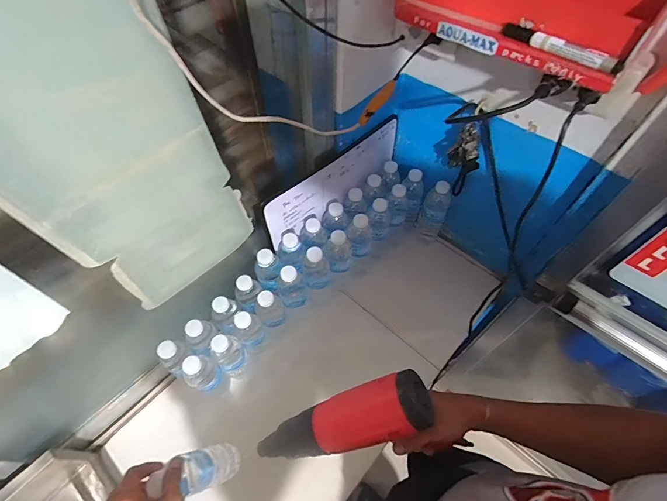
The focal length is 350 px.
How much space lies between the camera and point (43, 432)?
58.1cm

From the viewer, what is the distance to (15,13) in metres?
0.281

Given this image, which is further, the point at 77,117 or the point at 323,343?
the point at 323,343

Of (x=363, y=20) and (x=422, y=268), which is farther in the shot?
(x=422, y=268)

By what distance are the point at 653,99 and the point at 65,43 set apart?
69.8 cm

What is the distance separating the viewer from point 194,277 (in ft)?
2.108

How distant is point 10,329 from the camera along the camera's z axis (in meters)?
0.755

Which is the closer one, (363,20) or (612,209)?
(363,20)

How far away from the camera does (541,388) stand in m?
1.592

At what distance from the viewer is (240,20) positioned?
673mm

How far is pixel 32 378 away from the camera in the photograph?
0.580m

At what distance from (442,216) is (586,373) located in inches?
54.12

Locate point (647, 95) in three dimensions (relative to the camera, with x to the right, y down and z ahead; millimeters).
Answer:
(422, -209, 468)

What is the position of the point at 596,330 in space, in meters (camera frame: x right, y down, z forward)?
(0.509, 0.155, 0.673)

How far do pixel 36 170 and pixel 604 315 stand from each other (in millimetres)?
901

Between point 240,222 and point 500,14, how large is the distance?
1.678 ft

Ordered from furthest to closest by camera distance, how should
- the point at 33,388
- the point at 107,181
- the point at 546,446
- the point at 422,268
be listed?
the point at 422,268, the point at 33,388, the point at 546,446, the point at 107,181

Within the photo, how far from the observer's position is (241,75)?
772 mm

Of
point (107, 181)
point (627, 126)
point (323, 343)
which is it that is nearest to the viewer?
point (107, 181)

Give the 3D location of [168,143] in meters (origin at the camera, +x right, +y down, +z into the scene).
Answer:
(-0.211, -0.137, 0.444)

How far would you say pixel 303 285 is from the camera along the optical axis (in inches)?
29.84

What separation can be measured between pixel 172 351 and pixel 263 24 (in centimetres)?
60.8

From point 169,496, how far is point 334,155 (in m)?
0.609
